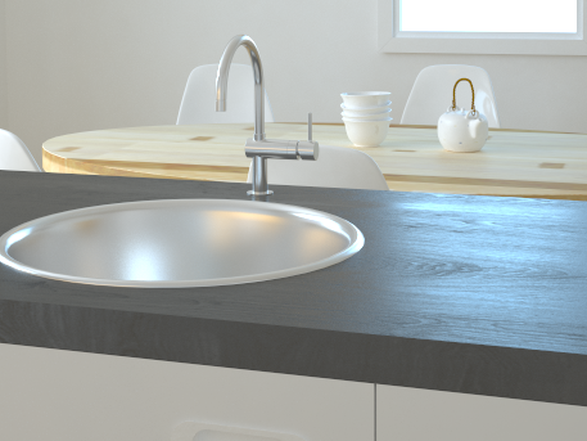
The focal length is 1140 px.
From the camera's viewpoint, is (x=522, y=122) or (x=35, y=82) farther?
(x=35, y=82)

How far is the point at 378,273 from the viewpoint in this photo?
112 cm

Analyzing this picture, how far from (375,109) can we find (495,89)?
5.39 ft

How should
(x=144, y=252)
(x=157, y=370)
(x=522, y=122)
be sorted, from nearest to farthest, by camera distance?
1. (x=157, y=370)
2. (x=144, y=252)
3. (x=522, y=122)

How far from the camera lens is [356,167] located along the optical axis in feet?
7.42

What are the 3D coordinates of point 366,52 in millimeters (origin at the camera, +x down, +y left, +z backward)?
(-739, -323, -4962)

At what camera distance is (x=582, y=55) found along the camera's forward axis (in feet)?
15.4

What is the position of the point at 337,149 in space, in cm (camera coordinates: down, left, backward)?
(-14, -9, -226)

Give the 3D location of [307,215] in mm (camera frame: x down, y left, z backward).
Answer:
(-7, -17, -1392)

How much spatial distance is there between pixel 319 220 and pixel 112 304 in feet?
1.32

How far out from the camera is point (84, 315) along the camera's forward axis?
3.35 ft

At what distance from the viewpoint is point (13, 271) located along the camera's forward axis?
3.72 ft

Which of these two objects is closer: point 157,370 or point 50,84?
point 157,370

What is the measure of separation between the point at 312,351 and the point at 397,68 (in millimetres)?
4073

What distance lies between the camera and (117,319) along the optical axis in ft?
3.31

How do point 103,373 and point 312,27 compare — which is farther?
point 312,27

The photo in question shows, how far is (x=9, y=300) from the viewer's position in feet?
3.41

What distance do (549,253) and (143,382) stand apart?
447 millimetres

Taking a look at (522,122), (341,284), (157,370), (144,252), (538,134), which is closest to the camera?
(157,370)

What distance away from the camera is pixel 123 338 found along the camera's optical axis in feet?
3.32

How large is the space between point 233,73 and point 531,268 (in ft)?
10.7

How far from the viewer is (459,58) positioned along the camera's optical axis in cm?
484

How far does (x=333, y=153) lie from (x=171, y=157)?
104cm
